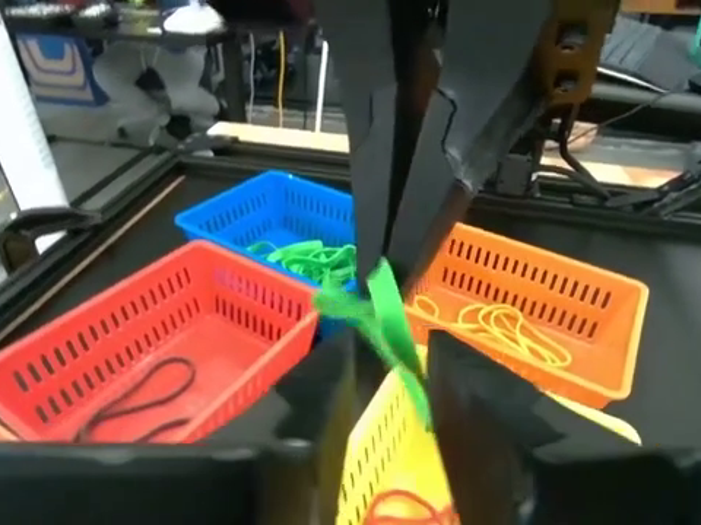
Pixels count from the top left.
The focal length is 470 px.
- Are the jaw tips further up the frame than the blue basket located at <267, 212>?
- no
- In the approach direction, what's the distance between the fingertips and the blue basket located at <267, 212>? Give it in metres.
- 0.318 metres
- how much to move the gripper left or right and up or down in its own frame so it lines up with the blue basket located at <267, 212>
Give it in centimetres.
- left: 8.5 centimetres, then down: 4.3 centimetres
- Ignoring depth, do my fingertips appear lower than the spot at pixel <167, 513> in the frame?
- no
